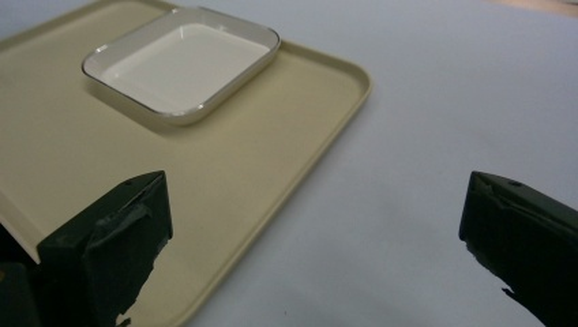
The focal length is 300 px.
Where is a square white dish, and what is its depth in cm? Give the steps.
Location: (177, 64)
Endpoints: (126, 95), (261, 26)
Span in the image = √((261 - 126)² + (95 - 26)²) = 152 px
True span ≈ 15.1 cm
Distance = focal length · true span / span in the image = 300 · 15.1 / 152 = 29.8 cm
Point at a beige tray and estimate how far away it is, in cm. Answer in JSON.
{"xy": [235, 160], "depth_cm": 22.1}
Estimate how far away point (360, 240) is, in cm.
18.2
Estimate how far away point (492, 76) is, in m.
0.277
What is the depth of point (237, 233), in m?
0.184
